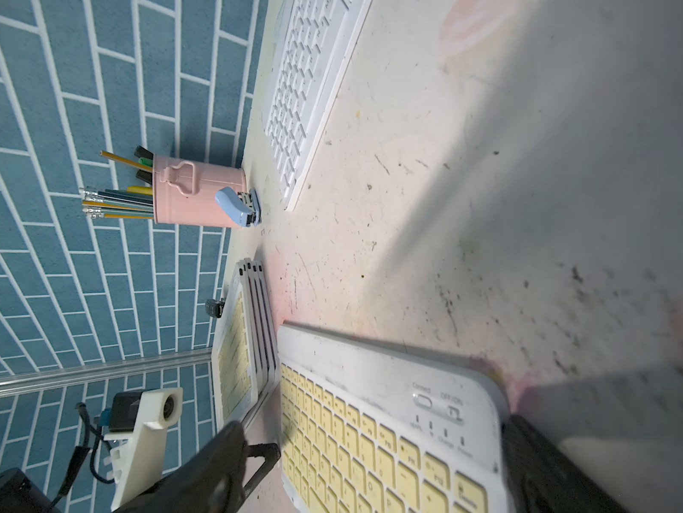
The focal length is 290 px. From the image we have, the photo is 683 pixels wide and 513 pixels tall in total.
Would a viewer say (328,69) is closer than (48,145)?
Yes

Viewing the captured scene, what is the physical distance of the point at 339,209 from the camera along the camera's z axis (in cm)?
19.8

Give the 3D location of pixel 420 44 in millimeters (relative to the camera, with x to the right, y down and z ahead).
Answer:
(37, -90, 131)

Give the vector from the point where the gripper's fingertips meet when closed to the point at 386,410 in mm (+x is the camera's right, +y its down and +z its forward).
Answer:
(14, 21, 52)

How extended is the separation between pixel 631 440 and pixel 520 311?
0.127 ft

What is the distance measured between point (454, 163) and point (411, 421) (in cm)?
10.8

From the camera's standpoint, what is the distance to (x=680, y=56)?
0.060m

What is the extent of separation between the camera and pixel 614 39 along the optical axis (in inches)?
2.75

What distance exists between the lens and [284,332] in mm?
296

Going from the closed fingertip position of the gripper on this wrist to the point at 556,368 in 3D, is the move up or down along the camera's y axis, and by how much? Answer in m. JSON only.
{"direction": "up", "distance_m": 0.022}

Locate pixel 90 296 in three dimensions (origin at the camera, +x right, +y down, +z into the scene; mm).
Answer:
(-527, 81, 658)

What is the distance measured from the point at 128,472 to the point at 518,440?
0.302 metres

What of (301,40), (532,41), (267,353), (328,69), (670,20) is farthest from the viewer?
(267,353)

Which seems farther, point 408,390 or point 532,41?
point 408,390

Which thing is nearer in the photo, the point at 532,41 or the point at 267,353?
the point at 532,41

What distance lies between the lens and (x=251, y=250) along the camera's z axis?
1.456ft

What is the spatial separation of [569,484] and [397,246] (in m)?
0.103

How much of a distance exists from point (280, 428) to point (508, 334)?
284 millimetres

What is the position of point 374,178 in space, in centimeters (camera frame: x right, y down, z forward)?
(1.9, -4.1, 16.3)

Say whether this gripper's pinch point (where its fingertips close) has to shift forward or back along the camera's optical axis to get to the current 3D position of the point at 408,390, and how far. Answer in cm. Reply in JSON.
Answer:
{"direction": "forward", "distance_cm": 3.7}

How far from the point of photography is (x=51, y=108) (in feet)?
1.328

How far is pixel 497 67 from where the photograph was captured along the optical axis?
0.323 ft

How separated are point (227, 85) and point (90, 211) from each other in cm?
25.0

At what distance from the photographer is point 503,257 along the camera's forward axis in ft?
0.312

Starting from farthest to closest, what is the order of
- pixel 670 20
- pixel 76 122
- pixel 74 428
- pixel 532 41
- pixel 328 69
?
pixel 74 428, pixel 76 122, pixel 328 69, pixel 532 41, pixel 670 20

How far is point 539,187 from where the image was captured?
0.085 m

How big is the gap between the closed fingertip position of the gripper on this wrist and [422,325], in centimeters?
5.1
